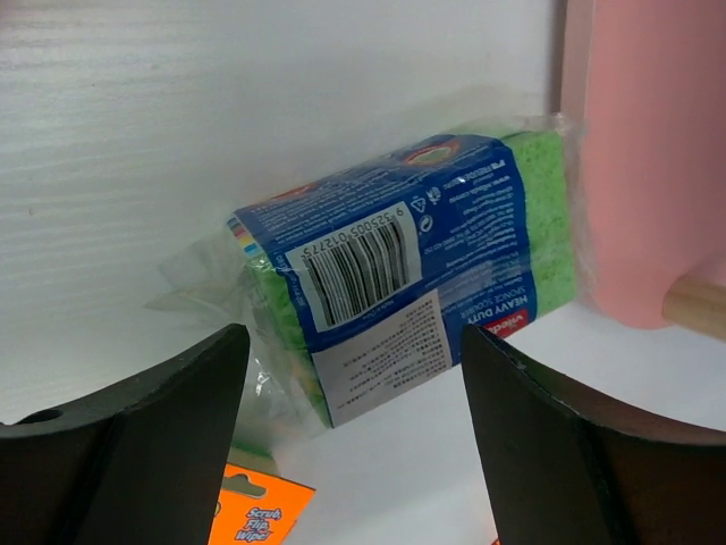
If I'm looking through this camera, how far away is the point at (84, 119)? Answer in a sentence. The estimated depth of the point at (84, 119) from the camera is 15.2 centimeters.
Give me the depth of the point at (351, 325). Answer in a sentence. Looking through the camera, the point at (351, 325) is about 13.6 centimeters away.
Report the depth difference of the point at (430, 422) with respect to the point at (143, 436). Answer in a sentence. From the viewpoint, the point at (430, 422) is farther than the point at (143, 436) by approximately 17.7 centimeters.
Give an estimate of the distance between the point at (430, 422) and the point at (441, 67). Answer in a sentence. The estimated distance from the point at (441, 67) to the point at (430, 422) is 18.7 centimeters.
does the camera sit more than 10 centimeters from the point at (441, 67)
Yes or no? yes
